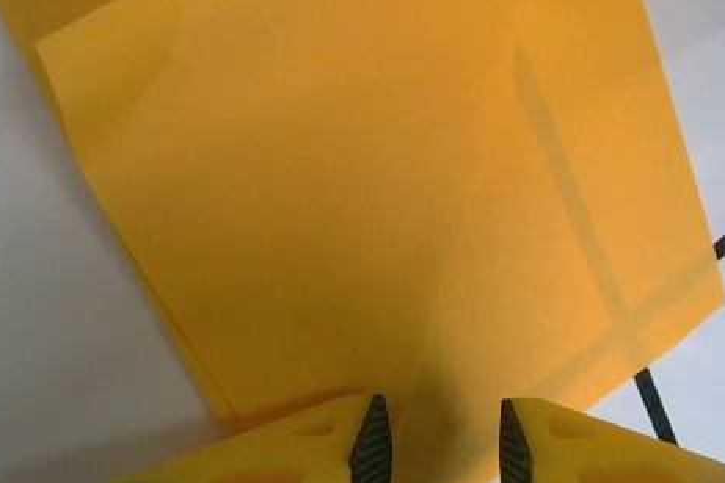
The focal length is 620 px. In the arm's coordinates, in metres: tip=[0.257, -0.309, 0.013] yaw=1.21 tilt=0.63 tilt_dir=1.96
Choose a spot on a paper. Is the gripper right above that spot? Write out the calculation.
Paper: at (371, 127)
Spot straight below the gripper: (426, 414)
Offset right in the image ≈ -0.009 m
Offset up in the image ≈ 0.045 m
Image right, in the arm's axes = (cos(yaw), sin(yaw)) = (cos(1.21), sin(1.21)) = (0.353, 0.936)
Image up, in the arm's axes = (-sin(yaw), cos(yaw)) = (-0.936, 0.353)
Move = offset right * image right + offset up * image up = -0.009 * (0.353, 0.936) + 0.045 * (-0.936, 0.353) = (-0.045, 0.007) m
Target = tip + move = (0.257, -0.309) + (-0.045, 0.007) = (0.212, -0.302) m
Length of the move = sqrt((-0.045)^2 + 0.007^2) = 0.046 m
Lined up (within 0.02 m)? 0.046 >= 0.02, so no
